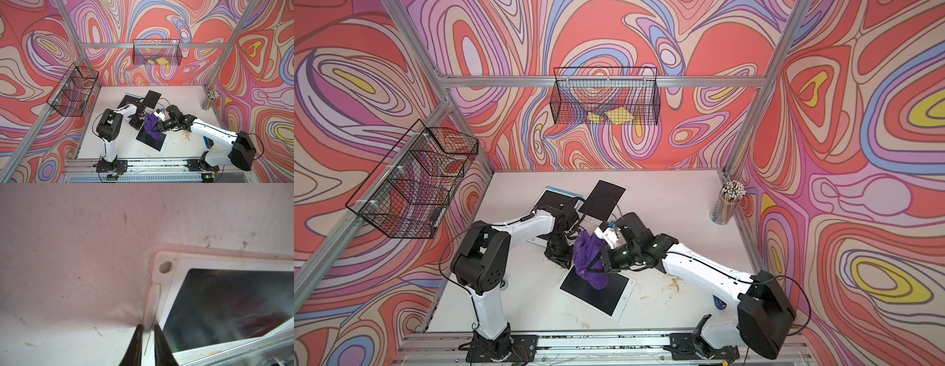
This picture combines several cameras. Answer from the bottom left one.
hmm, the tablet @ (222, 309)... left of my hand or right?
right
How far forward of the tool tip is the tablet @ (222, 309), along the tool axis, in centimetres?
1.3cm
